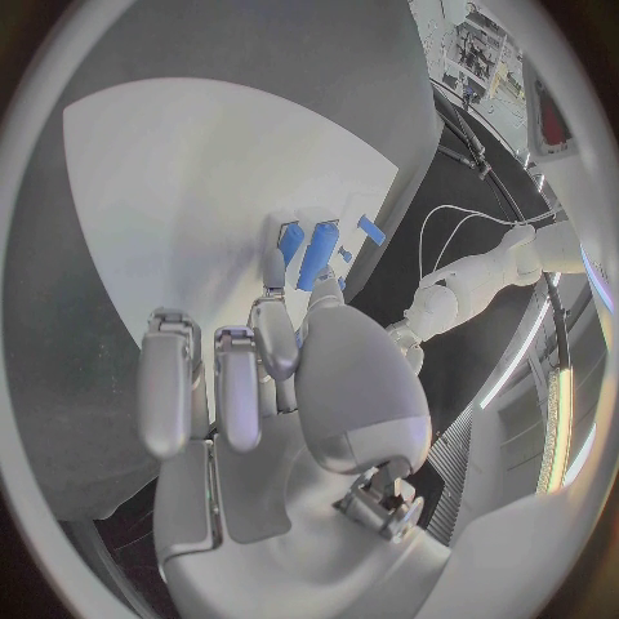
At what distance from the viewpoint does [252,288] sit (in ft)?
0.511

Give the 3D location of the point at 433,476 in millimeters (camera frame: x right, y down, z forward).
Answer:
(867, 894, 757)

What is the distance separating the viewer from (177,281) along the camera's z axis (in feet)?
0.298

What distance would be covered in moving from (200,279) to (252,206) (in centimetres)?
5.2

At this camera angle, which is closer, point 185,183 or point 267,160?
point 185,183

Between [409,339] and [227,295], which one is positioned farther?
[409,339]

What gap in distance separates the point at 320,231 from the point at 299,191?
0.108 ft

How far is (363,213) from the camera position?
24.3cm

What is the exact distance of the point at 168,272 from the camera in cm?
8.3

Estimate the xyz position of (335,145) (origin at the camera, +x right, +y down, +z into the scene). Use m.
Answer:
(0.027, -0.111, 0.121)

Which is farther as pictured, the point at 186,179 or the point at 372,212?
the point at 372,212

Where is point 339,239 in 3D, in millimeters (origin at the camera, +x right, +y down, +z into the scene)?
(51, -78, 233)

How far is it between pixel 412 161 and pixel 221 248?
423mm

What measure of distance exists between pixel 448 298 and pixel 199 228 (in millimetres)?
417

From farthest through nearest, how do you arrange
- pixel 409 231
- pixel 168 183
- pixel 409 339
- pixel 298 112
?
pixel 409 231 → pixel 409 339 → pixel 298 112 → pixel 168 183

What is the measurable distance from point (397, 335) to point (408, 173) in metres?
0.309

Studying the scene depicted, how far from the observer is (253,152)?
80mm

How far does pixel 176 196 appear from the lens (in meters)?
0.064

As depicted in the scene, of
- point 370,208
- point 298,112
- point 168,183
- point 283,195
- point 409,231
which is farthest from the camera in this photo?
point 409,231

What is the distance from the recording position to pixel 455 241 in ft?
1.637

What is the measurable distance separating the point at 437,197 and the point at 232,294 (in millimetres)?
745

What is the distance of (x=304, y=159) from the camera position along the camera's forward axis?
0.109 metres

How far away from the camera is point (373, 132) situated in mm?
144
